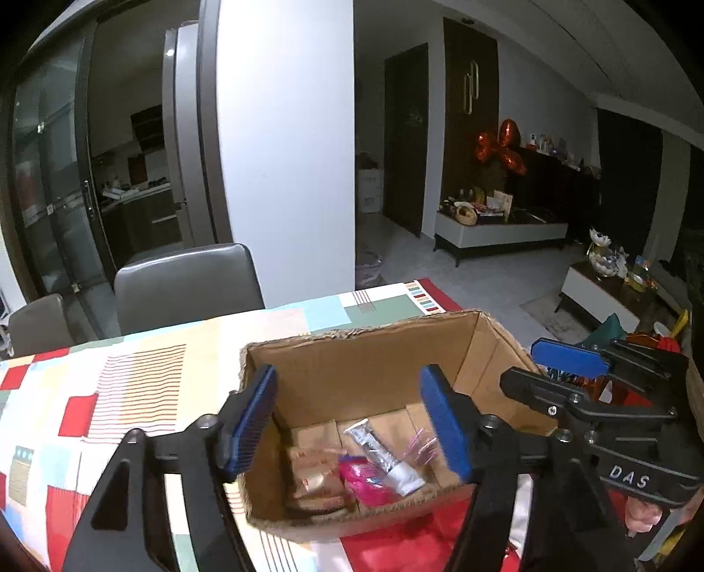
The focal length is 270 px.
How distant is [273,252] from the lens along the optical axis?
4.145 ft

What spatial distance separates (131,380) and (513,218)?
293.7 centimetres

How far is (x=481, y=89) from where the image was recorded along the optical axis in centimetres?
168.5

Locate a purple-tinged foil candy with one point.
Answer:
[420, 447]

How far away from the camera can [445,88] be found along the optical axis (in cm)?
169.3

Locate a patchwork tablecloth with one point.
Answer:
(132, 374)

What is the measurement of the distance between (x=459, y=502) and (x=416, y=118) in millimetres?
2932

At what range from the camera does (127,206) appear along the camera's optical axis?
7.368 feet

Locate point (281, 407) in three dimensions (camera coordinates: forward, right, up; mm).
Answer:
(264, -71, -115)

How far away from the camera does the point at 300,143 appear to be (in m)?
1.019

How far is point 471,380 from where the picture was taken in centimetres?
28.0

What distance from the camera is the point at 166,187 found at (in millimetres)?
2342

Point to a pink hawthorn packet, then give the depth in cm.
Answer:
(365,480), 21.8 cm

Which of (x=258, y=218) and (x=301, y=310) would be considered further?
(x=258, y=218)

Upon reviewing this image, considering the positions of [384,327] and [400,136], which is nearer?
[384,327]

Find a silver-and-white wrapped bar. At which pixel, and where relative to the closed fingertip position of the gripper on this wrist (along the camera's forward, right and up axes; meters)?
[387, 458], offset (0.122, 0.042, -0.135)

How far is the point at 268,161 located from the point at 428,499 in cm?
120.9

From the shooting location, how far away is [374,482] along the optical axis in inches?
8.57

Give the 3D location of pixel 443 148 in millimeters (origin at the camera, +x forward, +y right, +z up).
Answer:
(2025, 835, 1332)

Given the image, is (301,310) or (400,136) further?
(400,136)

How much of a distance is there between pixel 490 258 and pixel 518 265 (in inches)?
12.37

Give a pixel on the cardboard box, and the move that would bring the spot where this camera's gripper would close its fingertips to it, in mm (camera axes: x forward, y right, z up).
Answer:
[365,348], offset (109, 15, -9)
